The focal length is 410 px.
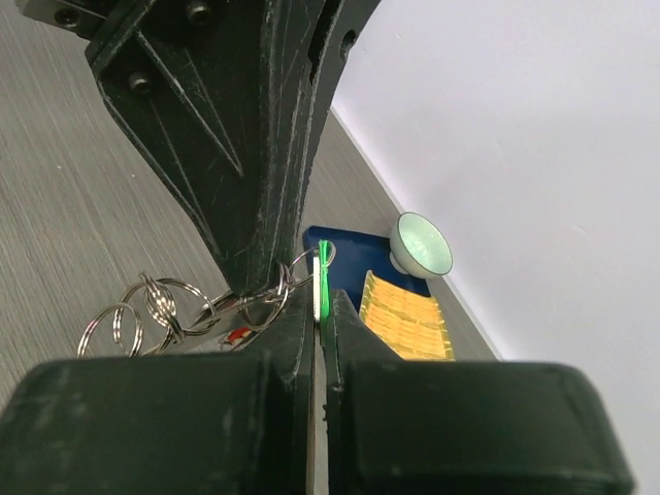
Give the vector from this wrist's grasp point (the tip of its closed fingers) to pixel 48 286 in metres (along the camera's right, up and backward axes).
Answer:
(-0.257, -0.018, -0.217)

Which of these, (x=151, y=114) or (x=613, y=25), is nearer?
(x=151, y=114)

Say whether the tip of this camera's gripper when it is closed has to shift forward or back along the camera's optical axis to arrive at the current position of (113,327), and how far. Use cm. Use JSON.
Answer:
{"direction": "forward", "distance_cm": 21.9}

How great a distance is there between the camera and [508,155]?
2.009ft

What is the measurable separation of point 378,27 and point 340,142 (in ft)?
0.690

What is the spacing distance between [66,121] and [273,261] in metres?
0.466

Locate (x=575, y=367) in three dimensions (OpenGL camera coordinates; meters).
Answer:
(0.378, -0.186, -0.618)

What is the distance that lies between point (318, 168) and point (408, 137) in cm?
18.2

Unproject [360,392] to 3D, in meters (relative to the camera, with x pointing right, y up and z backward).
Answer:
(0.002, -0.012, -0.034)

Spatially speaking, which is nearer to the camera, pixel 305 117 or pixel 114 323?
pixel 305 117

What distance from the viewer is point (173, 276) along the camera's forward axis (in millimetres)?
436

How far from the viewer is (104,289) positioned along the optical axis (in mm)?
392

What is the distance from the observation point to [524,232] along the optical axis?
24.56 inches

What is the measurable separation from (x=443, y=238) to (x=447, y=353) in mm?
186

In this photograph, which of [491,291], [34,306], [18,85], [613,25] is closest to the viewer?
[34,306]

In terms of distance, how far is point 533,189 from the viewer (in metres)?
0.600

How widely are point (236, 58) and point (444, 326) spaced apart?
1.762 feet

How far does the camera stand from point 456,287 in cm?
71.2

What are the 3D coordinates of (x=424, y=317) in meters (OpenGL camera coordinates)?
(0.134, -0.101, -0.583)

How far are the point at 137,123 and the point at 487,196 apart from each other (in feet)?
2.017

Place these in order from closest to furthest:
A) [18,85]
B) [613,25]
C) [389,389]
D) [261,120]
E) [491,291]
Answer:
[389,389] < [261,120] < [18,85] < [613,25] < [491,291]

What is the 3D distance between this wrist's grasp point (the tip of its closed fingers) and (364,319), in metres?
0.378

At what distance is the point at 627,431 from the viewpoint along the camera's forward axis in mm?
590

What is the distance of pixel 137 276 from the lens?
0.415m

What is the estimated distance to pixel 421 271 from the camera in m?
0.594

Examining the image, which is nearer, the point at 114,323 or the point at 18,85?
the point at 114,323

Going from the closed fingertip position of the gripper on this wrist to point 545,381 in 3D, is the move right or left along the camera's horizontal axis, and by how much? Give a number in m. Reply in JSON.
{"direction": "right", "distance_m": 0.021}
